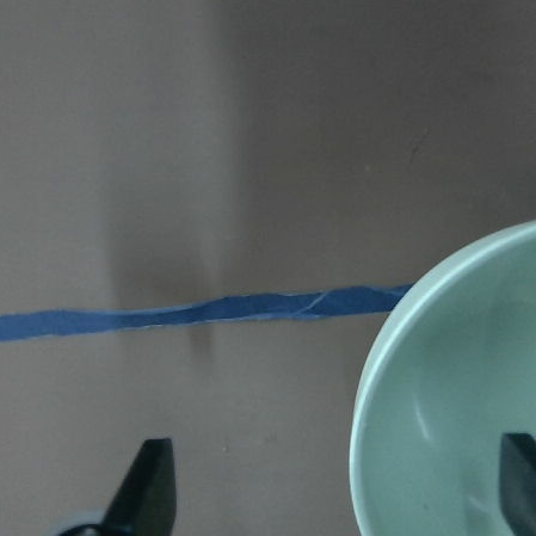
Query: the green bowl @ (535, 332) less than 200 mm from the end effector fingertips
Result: yes
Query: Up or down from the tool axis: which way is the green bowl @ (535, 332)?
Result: up
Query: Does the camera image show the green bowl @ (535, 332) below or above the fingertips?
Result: above
